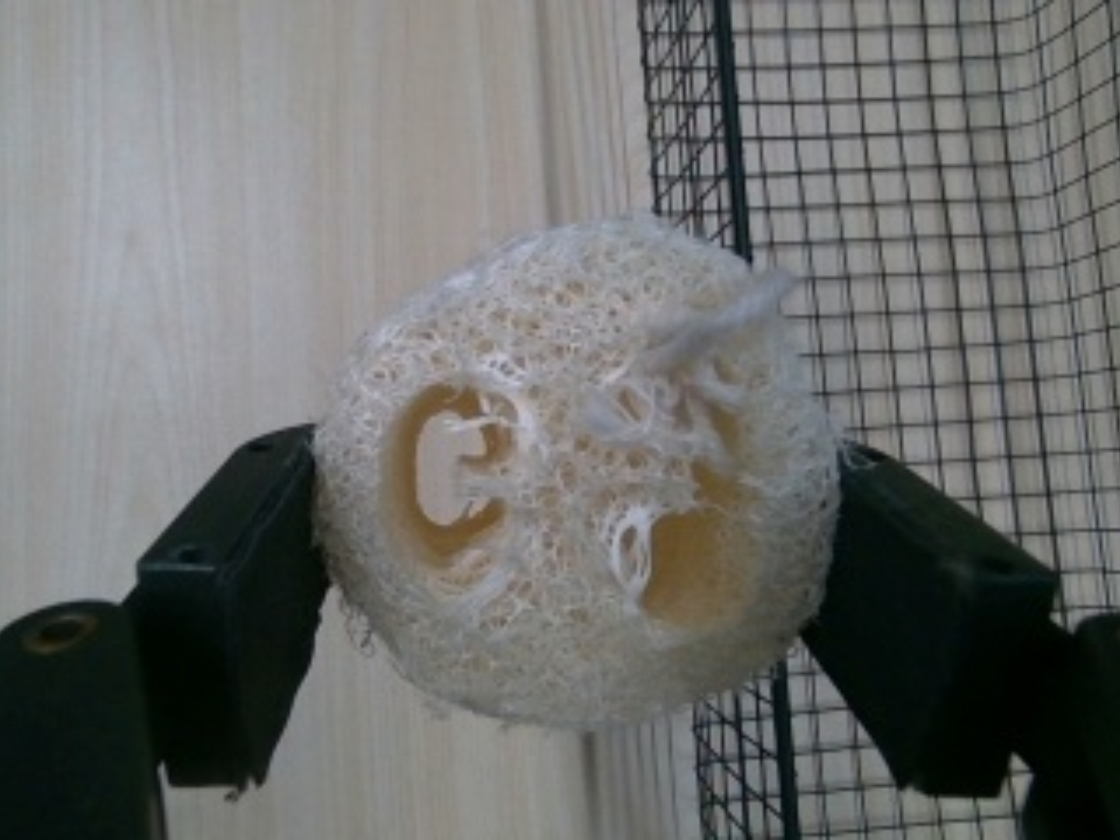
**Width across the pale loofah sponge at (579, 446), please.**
Roughly 54 mm

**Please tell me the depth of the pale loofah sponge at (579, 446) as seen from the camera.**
Roughly 74 mm

